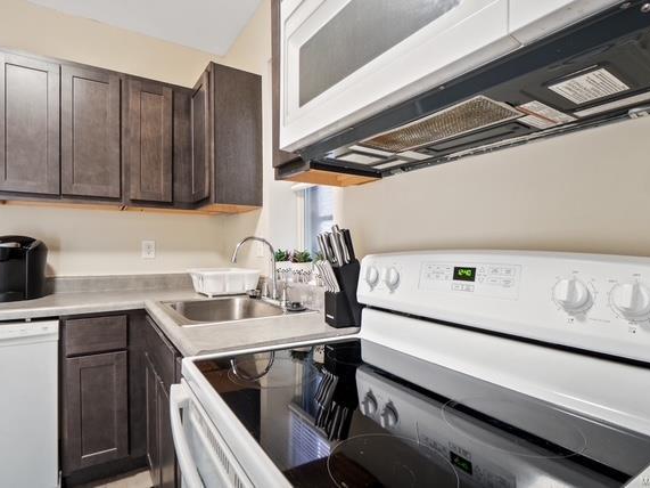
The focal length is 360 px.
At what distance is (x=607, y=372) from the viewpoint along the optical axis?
634 millimetres

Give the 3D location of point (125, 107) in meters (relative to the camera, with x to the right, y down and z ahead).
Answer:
(-1.16, -0.79, 2.07)

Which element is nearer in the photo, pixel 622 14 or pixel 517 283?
pixel 622 14

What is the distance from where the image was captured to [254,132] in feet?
7.00

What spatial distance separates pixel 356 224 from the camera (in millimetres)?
1443

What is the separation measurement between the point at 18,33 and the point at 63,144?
0.82 meters

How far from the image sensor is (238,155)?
2076 millimetres

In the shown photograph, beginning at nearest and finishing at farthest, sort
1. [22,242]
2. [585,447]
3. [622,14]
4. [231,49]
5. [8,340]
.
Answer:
1. [622,14]
2. [585,447]
3. [8,340]
4. [22,242]
5. [231,49]

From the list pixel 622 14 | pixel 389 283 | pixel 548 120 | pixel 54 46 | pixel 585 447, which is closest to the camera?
pixel 622 14

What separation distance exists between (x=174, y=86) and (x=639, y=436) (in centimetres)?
252

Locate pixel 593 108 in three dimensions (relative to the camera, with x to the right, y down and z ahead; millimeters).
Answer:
(499, -251, 697)

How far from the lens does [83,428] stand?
168cm

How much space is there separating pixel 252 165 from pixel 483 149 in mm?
1443

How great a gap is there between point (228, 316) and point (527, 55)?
1.74 metres

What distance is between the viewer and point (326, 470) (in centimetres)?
48

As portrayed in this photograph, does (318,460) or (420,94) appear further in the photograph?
(420,94)

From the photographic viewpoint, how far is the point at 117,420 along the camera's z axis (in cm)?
176

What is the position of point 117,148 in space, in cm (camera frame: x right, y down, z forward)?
(-120, -55, 204)

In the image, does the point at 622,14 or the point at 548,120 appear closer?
the point at 622,14

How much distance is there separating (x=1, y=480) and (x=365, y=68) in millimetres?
2143

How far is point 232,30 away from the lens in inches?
94.2

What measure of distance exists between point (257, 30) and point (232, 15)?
21cm

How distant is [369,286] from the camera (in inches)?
43.5
